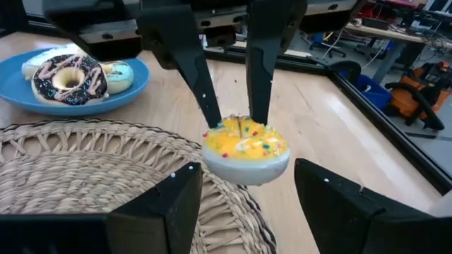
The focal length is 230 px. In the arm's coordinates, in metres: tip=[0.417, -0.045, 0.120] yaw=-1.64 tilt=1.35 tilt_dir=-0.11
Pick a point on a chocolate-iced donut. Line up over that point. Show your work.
Chocolate-iced donut: pixel (68, 80)
Where the gripper would land: (249, 169)
Offset right in the image ≈ -0.206 m
Offset up in the image ≈ 0.195 m
Image right, in the arm's axes = (cos(yaw), sin(yaw)) = (cos(-1.64), sin(-1.64)) = (-0.069, -0.998)
Image up, in the arm's axes = (-sin(yaw), cos(yaw)) = (0.998, -0.069)
Move = offset right × image right + offset up × image up = -0.206 × (-0.069, -0.998) + 0.195 × (0.998, -0.069) = (0.209, 0.192) m
Target = tip + move = (0.417, -0.045) + (0.209, 0.192) = (0.626, 0.147) m
Length of the move = √(0.209² + 0.192²) = 0.284 m
Lined up before the move (within 0.02 m)? 0.284 ≥ 0.02, so no
